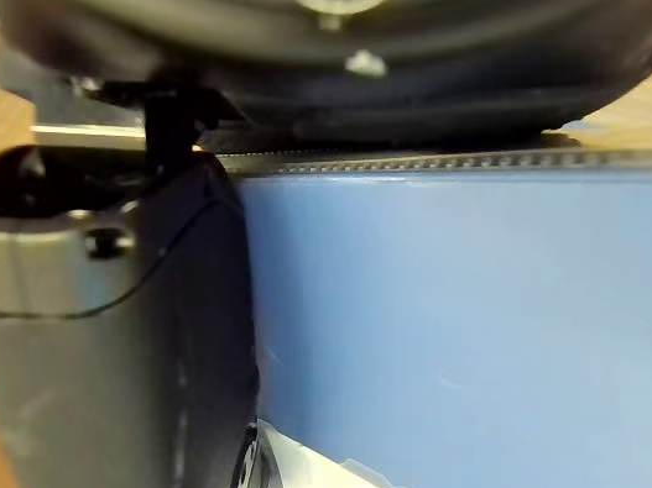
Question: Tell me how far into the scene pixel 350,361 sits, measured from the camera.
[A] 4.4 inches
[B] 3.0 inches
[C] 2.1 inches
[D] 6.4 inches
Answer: [B] 3.0 inches

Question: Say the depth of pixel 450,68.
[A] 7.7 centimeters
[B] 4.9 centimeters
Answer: [B] 4.9 centimeters

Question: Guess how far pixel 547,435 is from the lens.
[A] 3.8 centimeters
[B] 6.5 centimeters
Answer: [B] 6.5 centimeters

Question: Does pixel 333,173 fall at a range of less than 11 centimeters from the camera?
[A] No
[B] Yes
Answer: [B] Yes

